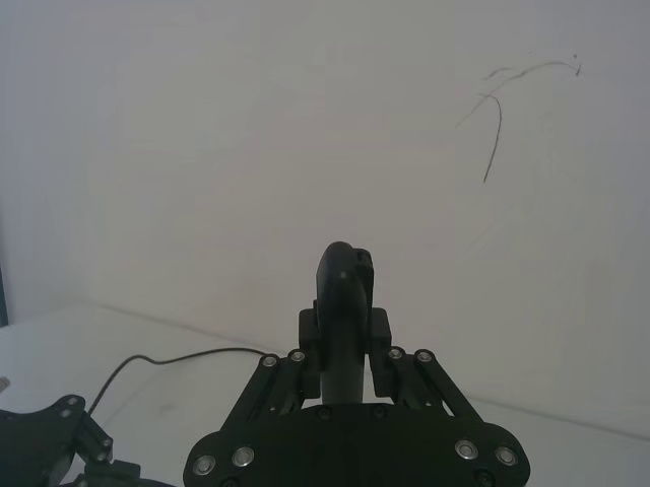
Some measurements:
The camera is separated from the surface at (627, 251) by 487 mm.
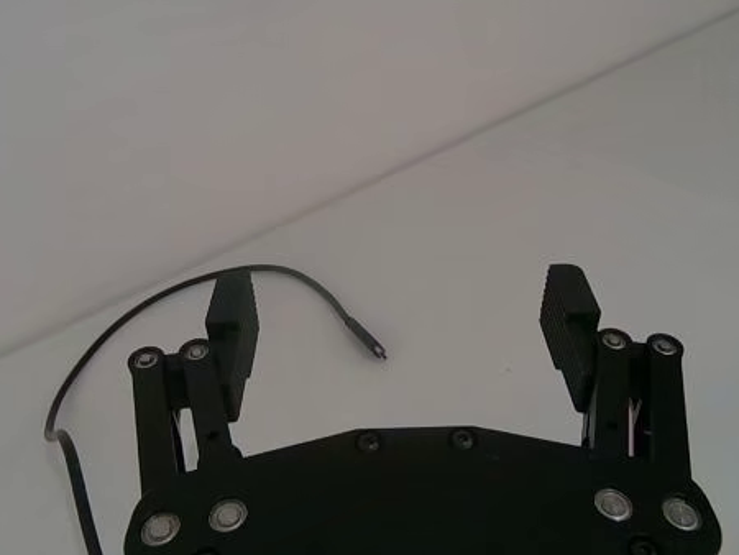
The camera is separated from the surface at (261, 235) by 543 mm.
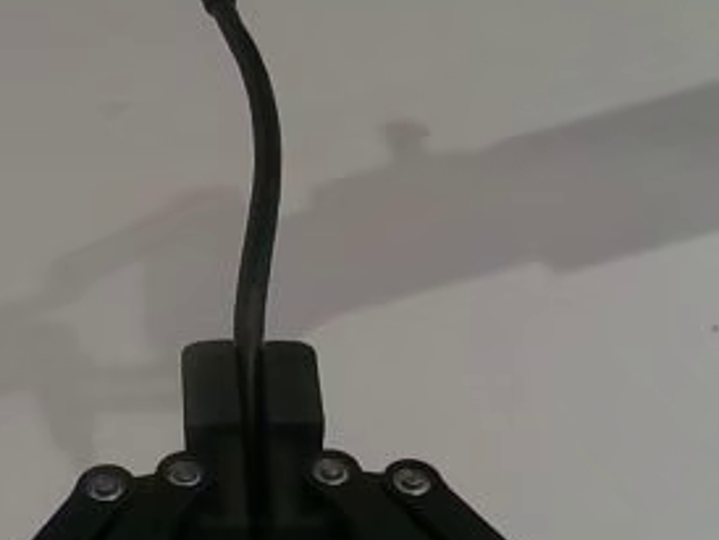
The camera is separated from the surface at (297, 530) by 144 mm.
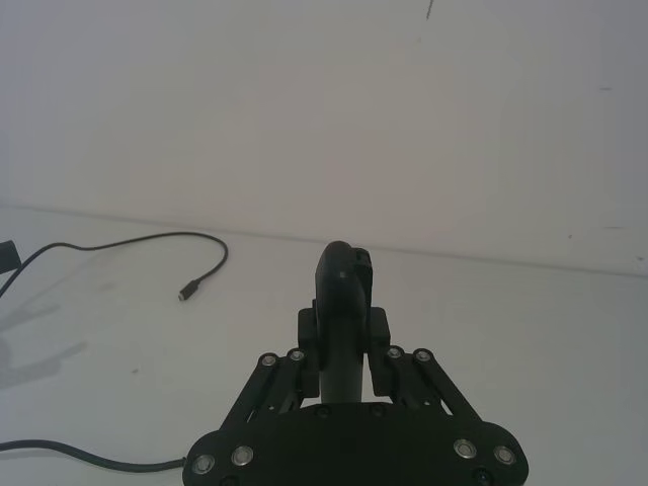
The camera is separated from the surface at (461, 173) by 554 mm.
